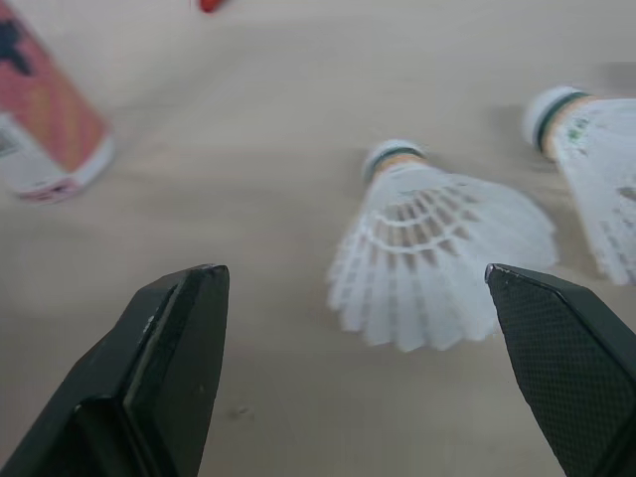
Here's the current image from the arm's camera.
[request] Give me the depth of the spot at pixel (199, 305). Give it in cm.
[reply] 7.6 centimetres
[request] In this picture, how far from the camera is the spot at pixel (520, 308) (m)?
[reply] 0.086 metres
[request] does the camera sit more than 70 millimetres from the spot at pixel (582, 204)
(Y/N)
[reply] Y
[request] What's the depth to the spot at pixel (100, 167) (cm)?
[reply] 21.6 centimetres
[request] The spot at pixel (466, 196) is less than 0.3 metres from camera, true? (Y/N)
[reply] Y
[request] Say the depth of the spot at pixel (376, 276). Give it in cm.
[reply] 14.6 centimetres
